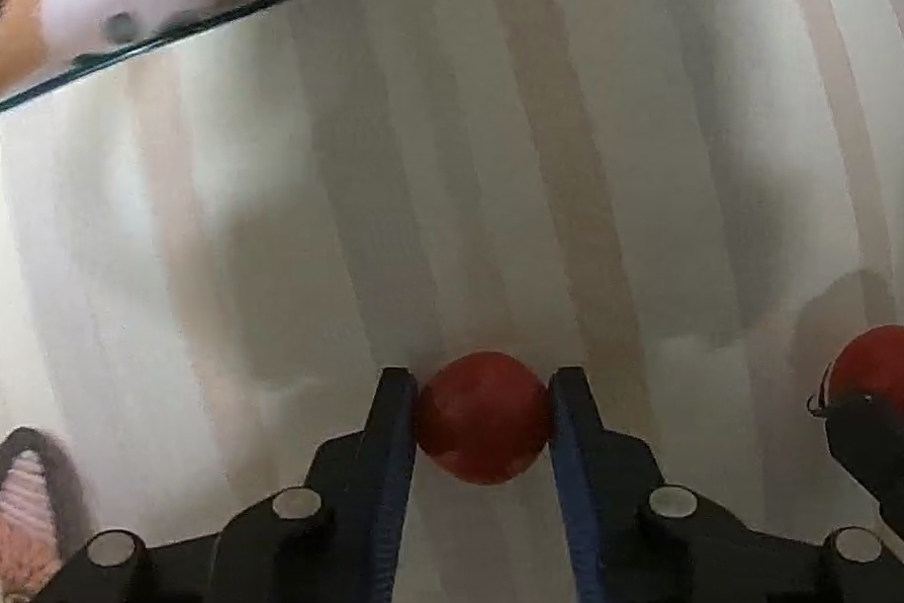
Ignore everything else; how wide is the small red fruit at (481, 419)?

0.025 meters

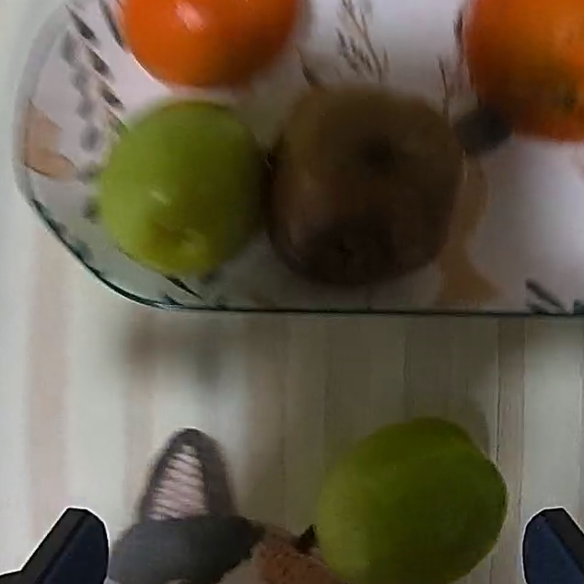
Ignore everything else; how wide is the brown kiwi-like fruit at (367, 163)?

0.051 meters

